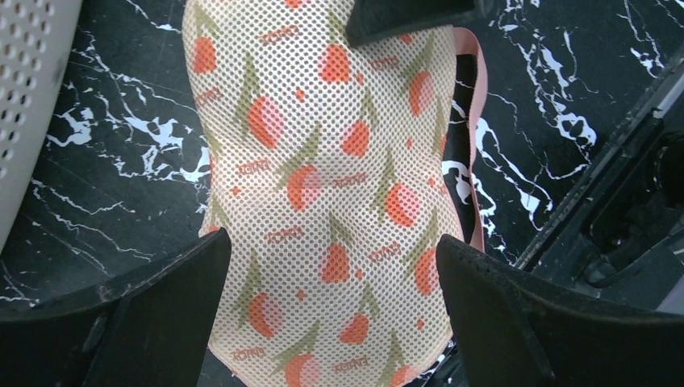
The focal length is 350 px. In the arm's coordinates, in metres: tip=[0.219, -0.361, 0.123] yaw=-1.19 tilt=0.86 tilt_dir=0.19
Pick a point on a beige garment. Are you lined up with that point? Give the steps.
Beige garment: pixel (323, 113)
Going straight down, the gripper lands at: (311, 224)
Error right in the picture ~ 0.006 m
Error up in the picture ~ 0.064 m
Picture right, in the arm's axes = (cos(yaw), sin(yaw)) = (cos(-1.19), sin(-1.19)) = (0.372, -0.928)
Picture up, in the arm's axes = (-sin(yaw), cos(yaw)) = (0.928, 0.372)
Move = error right * picture right + error up * picture up = 0.006 * (0.372, -0.928) + 0.064 * (0.928, 0.372) = (0.062, 0.018) m
Target = tip + move = (0.219, -0.361) + (0.062, 0.018) = (0.281, -0.343) m
Length of the move = sqrt(0.062**2 + 0.018**2) = 0.065 m
Lined up (within 0.02 m)? 0.065 >= 0.02, so no
